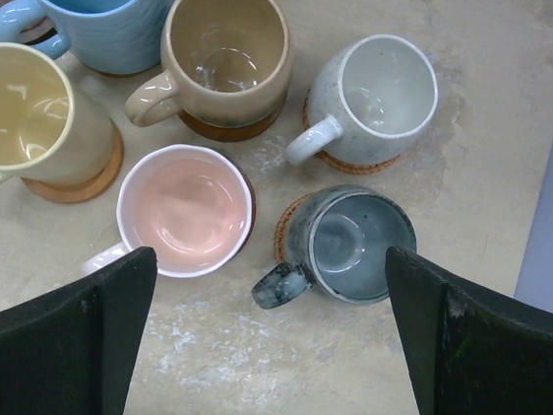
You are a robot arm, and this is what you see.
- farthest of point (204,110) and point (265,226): point (265,226)
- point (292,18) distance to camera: 372 millimeters
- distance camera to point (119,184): 342 millimeters
